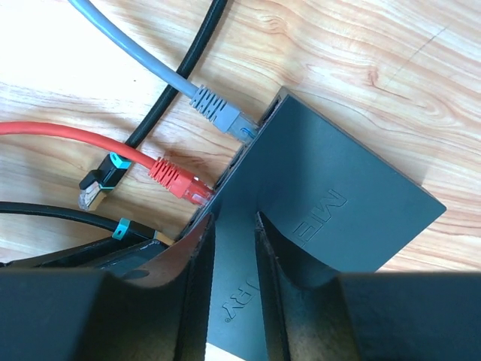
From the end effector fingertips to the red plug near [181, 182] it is 34 millimetres.
